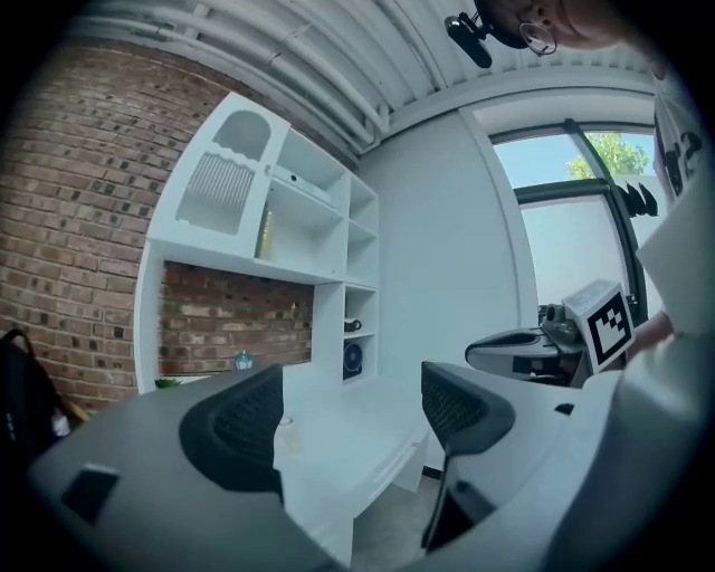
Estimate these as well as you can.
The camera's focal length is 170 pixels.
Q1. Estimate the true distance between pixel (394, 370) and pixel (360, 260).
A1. approximately 726 millimeters

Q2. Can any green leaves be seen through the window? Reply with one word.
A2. Yes

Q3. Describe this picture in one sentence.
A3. A wide-angle view past two gripper jaws shows a white desk with shelves above it against a brick wall, with a person and a second device at the right by a window.

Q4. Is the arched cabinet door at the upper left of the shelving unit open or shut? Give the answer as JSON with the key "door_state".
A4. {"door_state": "shut"}

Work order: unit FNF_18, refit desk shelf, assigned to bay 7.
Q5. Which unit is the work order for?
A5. Unit FNF_18

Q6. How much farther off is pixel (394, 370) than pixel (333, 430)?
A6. approximately 470 millimeters

